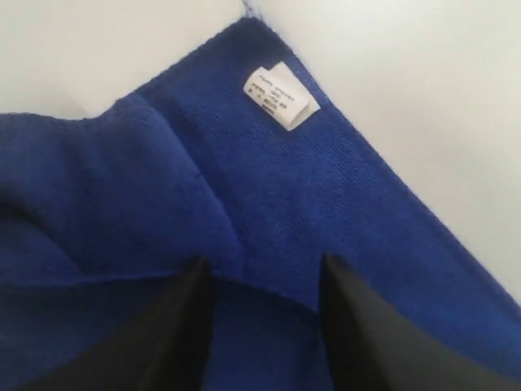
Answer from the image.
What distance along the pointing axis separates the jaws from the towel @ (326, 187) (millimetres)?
32 mm or so.
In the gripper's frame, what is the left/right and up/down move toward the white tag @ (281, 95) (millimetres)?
The gripper should go 7 mm right and 48 mm up.
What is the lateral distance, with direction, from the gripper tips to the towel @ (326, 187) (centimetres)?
2.3 cm right.
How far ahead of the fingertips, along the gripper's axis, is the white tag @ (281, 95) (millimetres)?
50 mm in the pointing direction.
